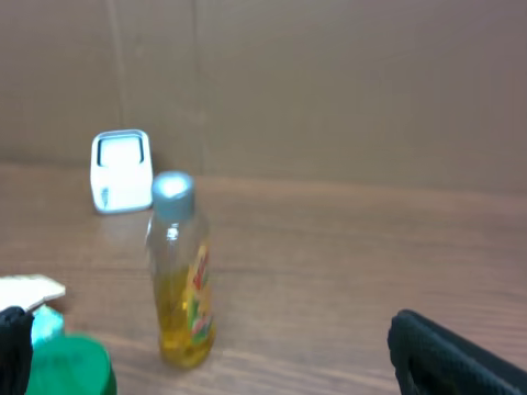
Q: Horizontally in the frame, is the bottle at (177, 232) to the right or left of the hand?
A: Left
Q: If the green-lidded jar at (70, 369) stays put, does the gripper need to shift left to align with it? True or false?
A: True
Q: Quick one: in the image, is the green-lidded jar down or up from the bottle?
A: Down
